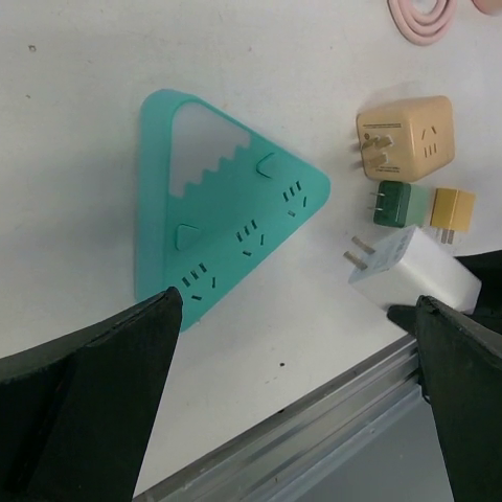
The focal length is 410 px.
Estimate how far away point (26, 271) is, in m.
0.213
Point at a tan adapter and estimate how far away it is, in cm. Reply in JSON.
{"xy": [406, 135], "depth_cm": 30.7}
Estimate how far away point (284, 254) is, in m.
0.321
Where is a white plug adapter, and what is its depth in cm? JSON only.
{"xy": [404, 267], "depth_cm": 21.8}
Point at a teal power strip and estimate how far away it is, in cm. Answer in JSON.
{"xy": [218, 208], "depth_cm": 23.3}
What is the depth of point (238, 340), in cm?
30.9
